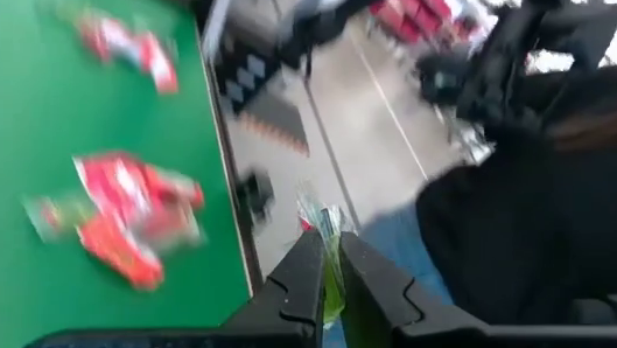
Question: the spot at pixel (556, 0) vs the spot at pixel (363, 327), which is further away
Answer: The spot at pixel (556, 0).

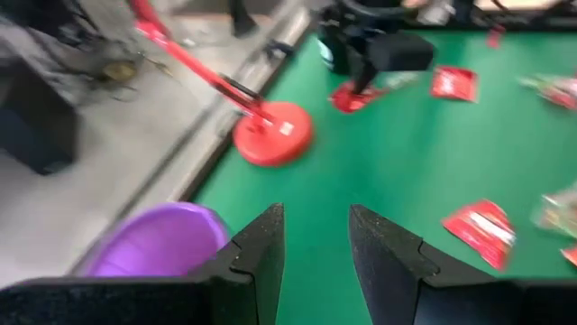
Question: the spot at pixel (483, 57) vs the spot at pixel (509, 282), which is further away
Answer: The spot at pixel (483, 57).

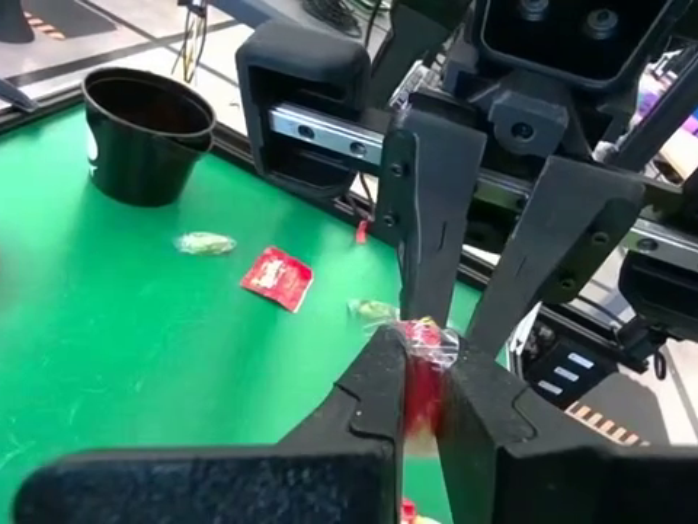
Question: the spot at pixel (522, 462) vs the spot at pixel (639, 224), which is further away
Answer: The spot at pixel (639, 224).

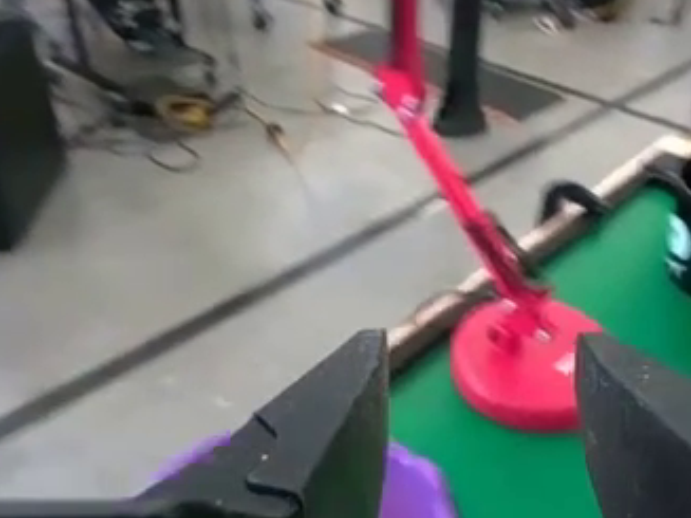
Question: the spot at pixel (512, 282) vs the spot at pixel (47, 187), which is further away
Answer: The spot at pixel (47, 187).

